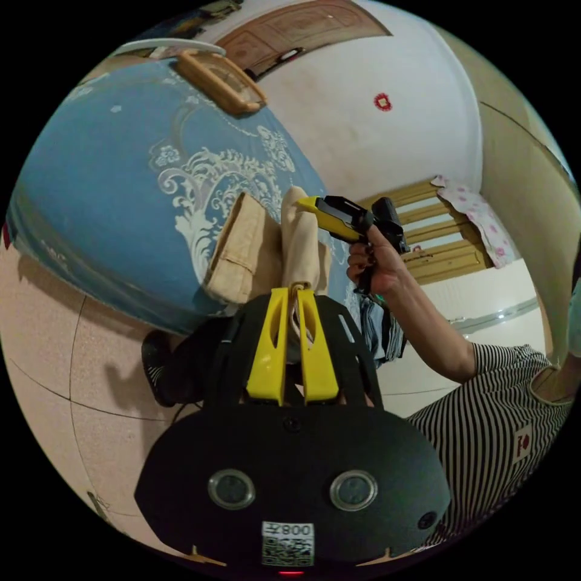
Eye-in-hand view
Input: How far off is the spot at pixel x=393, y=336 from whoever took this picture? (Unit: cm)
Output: 133.6 cm.
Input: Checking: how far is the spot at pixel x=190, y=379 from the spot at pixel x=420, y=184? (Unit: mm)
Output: 3842 mm.
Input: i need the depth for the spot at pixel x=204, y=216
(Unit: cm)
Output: 26.3 cm.
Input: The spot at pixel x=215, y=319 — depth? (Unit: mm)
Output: 341 mm.
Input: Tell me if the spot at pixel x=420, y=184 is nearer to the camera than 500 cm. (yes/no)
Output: Yes.
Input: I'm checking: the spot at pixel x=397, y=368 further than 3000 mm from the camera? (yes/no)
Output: No.
